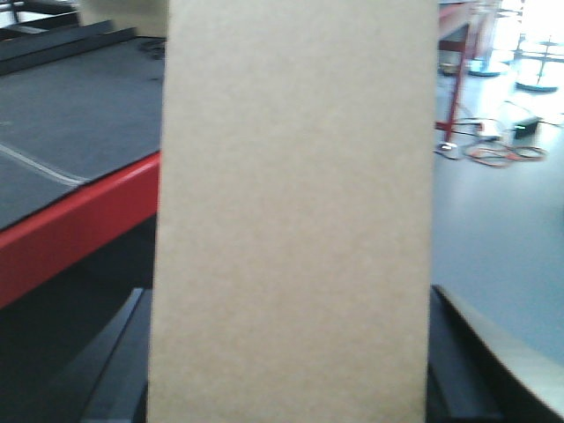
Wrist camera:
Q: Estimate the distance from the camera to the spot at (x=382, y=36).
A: approximately 81 millimetres
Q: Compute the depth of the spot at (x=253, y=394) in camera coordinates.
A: approximately 79 millimetres
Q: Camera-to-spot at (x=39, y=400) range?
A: approximately 73 millimetres
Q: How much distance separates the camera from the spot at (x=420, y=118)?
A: approximately 80 millimetres
